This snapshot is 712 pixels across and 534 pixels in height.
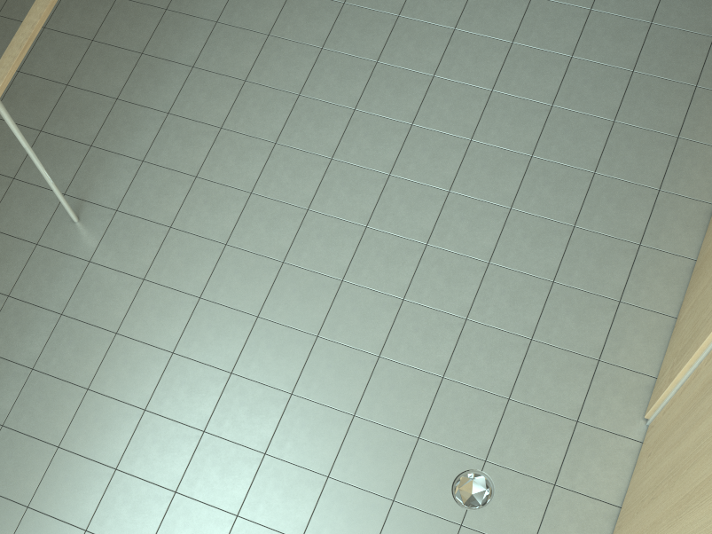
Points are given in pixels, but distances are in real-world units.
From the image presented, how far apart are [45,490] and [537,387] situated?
2.37 metres

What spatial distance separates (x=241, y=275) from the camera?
3.97 meters

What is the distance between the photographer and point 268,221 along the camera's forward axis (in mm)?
4134

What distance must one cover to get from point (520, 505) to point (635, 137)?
2021 mm

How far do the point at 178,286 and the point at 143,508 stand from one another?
1.17m

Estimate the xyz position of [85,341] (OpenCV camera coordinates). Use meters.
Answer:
(-1.36, 0.35, 3.84)

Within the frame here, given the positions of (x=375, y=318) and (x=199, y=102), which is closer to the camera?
(x=375, y=318)

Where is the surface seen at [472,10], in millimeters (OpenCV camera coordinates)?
(623, -1313, 4756)

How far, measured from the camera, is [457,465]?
11.0ft

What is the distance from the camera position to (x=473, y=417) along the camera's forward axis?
11.4ft

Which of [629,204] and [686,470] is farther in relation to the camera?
[629,204]

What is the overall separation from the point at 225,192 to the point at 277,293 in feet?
2.22

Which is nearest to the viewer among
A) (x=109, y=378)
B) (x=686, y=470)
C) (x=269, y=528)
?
(x=686, y=470)

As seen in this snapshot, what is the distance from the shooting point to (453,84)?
450 cm

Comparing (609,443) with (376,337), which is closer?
(609,443)

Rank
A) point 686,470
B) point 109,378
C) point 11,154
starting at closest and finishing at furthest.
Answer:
point 686,470
point 109,378
point 11,154

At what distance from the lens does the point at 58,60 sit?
482cm

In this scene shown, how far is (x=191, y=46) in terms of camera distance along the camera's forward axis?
15.7 ft

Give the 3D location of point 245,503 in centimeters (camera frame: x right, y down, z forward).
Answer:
(-51, 104, 331)

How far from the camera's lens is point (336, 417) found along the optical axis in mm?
3516

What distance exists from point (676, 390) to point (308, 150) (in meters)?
2.27

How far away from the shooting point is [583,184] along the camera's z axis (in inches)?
162

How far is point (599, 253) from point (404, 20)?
1755mm
